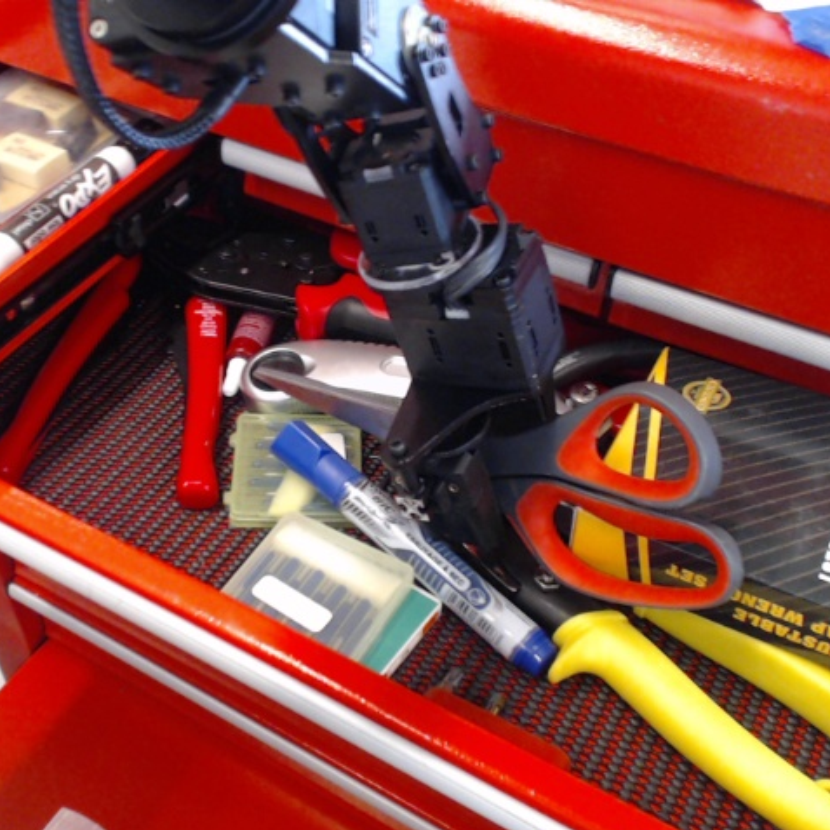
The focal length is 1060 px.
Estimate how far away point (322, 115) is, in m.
0.28
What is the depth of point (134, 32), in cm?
23.1
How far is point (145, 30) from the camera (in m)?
0.22
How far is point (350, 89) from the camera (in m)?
0.26
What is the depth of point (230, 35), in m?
0.21
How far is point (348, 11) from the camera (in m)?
0.25
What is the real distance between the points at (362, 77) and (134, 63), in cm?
5.3
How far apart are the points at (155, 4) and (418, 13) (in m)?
0.09
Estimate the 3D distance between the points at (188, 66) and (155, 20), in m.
0.03
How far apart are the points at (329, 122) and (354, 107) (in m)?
0.01
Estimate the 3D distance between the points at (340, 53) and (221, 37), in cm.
3.8
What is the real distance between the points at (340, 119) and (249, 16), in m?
0.07
